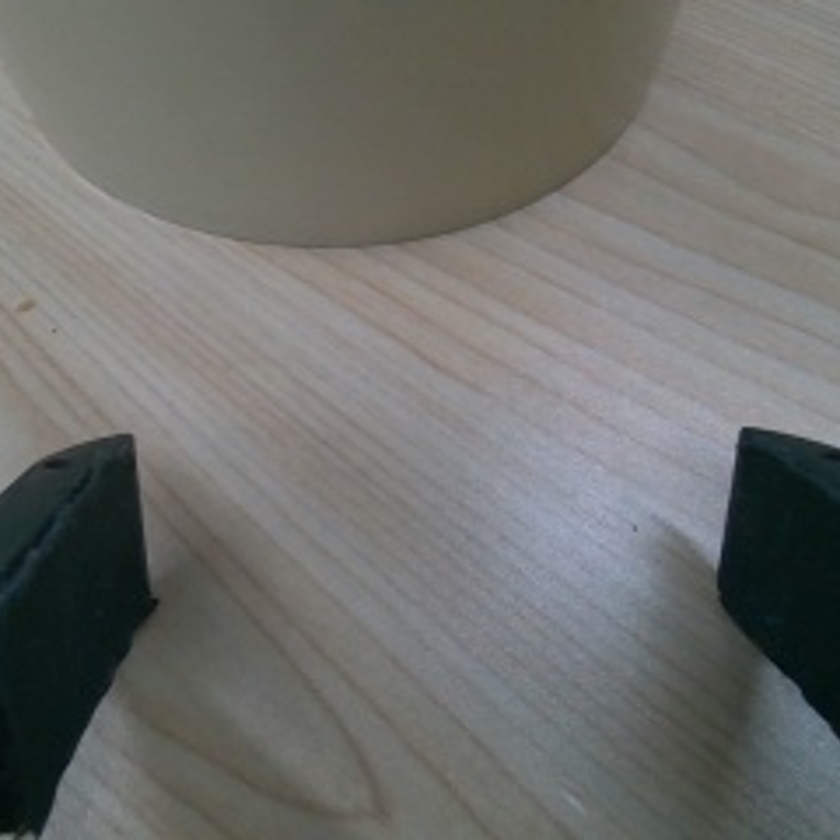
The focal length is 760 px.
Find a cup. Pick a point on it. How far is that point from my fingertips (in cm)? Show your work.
Where the fingertips would meet: at (429, 464), depth ≈ 11.2 cm
Cup: at (285, 120), depth ≈ 11.0 cm
Forward = object depth - fingertip depth = 11.0 - 11.2 = -0.2 cm
Right of the fingertips ≈ -2.1 cm
Down from the fingertips ≈ -5.0 cm
Total distance = sqrt(forward^2 + right^2 + down^2) = sqrt((-0.2)^2 + (-2.1)^2 + (-5.0)^2) = 5.4 cm
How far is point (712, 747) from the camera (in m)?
0.092
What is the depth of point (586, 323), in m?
0.123
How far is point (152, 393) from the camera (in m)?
0.116
